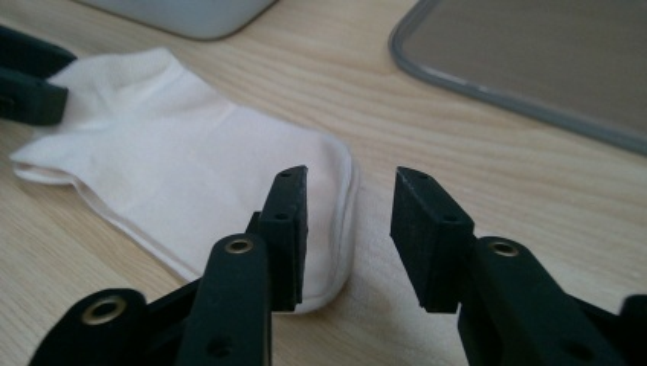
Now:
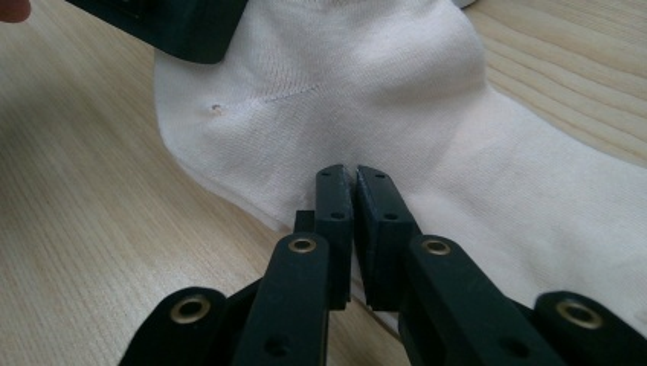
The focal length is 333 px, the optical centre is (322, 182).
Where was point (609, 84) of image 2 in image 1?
[313, 70]
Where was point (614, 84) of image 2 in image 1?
[315, 69]
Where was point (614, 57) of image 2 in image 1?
[319, 53]
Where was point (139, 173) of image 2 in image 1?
out of view
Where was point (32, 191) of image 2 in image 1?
out of view
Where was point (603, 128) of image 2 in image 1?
[302, 96]
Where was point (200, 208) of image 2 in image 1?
[17, 192]
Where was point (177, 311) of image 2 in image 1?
on the gripper
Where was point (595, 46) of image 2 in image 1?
[311, 48]
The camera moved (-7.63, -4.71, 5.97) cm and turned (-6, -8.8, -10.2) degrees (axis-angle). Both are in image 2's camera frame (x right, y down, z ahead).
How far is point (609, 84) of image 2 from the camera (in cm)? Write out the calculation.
In image 1: (313, 70)
Lens distortion: small
With the camera's turn undone = (313, 70) rotated by (6, 8.8, 10.2) degrees = (389, 33)
Shift in x = 389 - 609 = -220 px
Pixels from centre = 389 - 322 = 67 px
Depth = (focal length × move right - pixels from centre × move ahead) / shift = (333 × (-7.63) - 67 × 5.97) / (-220) = (-2540.79 - 399.99) / (-220) = -2940.78 / (-220) = 13.4 cm
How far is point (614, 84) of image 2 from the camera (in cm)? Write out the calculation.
In image 1: (315, 69)
Lens distortion: small
With the camera's turn undone = (315, 69) rotated by (6, 8.8, 10.2) degrees = (392, 32)
Shift in x = 392 - 614 = -222 px
Pixels from centre = 392 - 322 = 70 px
Depth = (focal length × move right - pixels from centre × move ahead) / shift = (333 × (-7.63) - 70 × 5.97) / (-222) = (-2540.79 - 417.9) / (-222) = -2958.69 / (-222) = 13.3 cm
